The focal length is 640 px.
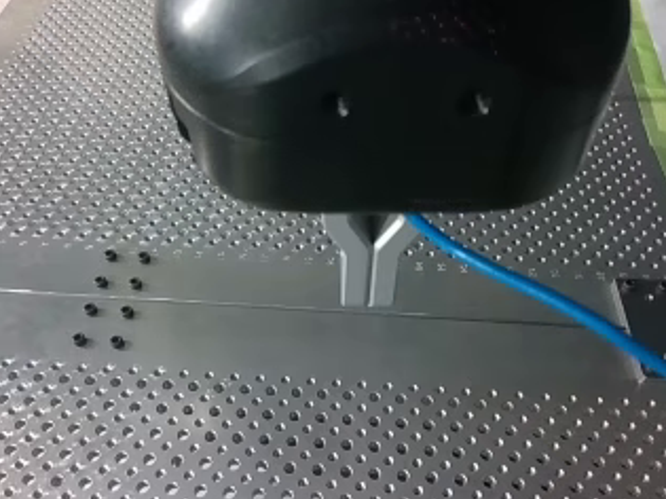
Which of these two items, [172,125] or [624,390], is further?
[172,125]

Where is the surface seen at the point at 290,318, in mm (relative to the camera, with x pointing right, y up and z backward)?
(-35, -58, -535)

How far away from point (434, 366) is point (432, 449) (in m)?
0.07

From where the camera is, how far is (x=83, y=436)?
460mm

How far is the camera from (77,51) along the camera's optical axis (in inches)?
30.95

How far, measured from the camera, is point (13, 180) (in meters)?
0.64

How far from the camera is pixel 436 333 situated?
1.740 feet

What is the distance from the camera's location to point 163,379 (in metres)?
0.49

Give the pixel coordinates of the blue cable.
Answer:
(540, 299)

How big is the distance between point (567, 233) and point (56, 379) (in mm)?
464

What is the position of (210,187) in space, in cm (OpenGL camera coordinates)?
(-12.2, 6.2, -63.7)

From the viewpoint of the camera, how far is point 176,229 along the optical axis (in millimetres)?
598

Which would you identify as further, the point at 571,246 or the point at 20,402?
the point at 571,246

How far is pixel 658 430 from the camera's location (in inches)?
18.91

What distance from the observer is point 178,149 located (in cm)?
67.4

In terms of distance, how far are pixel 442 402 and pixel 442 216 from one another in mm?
198

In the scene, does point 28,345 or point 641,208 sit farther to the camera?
point 641,208

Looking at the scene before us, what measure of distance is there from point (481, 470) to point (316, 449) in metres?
0.12
